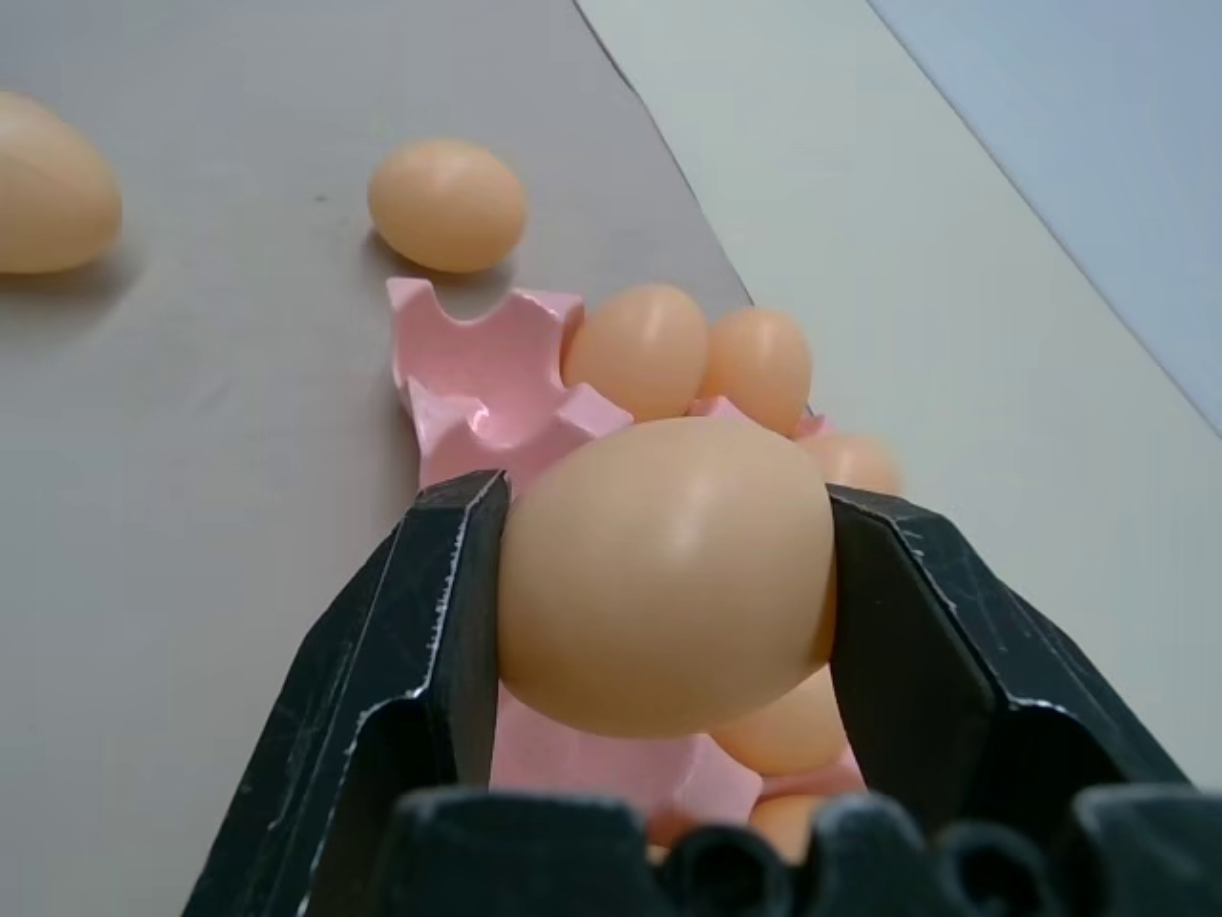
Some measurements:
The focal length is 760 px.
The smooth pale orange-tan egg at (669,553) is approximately 3.7 centimetres in width.
